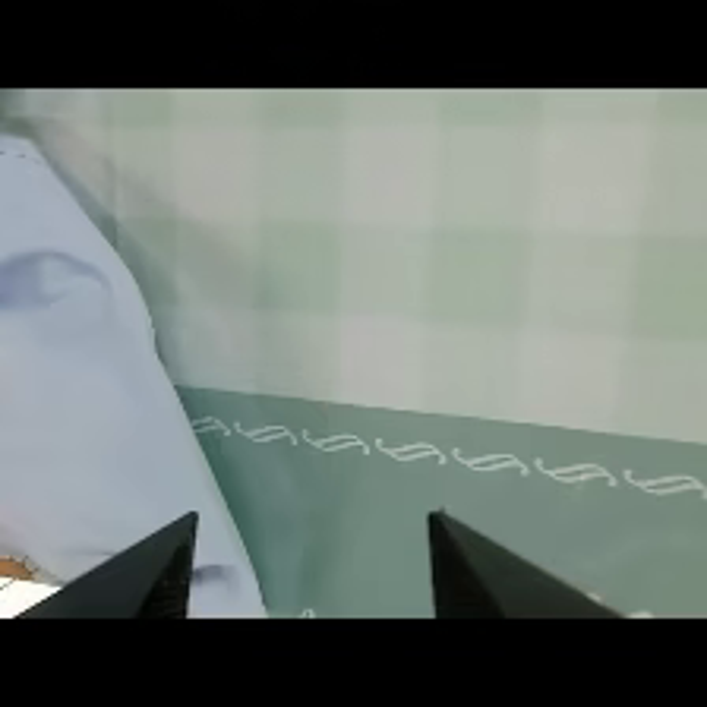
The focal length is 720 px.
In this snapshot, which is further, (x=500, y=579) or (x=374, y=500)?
(x=374, y=500)

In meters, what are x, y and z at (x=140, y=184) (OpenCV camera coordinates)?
(-0.081, -0.101, 0.352)

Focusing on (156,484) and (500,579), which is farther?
(156,484)

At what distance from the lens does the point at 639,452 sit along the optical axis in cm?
30.8

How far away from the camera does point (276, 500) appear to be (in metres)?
0.367

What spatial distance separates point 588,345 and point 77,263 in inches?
9.19

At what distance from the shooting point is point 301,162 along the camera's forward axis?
32.5cm

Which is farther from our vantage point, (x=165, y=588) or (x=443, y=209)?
(x=443, y=209)

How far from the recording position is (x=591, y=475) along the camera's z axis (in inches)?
12.35

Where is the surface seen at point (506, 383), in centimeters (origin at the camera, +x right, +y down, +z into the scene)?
(8.8, -0.4, 32.0)

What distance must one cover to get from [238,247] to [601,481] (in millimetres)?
195

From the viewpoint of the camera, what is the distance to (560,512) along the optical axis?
0.322 metres

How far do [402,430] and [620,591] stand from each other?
119 millimetres

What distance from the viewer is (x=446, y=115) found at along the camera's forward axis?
0.301 metres

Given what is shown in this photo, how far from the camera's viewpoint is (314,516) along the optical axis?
362 millimetres

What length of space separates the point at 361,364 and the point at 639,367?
0.390 feet

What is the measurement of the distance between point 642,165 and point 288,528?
227mm

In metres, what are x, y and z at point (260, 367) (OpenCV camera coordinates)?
(-0.023, -0.012, 0.355)

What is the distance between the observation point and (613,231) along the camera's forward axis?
292 mm

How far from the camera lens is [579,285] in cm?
30.1

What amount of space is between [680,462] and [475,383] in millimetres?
90
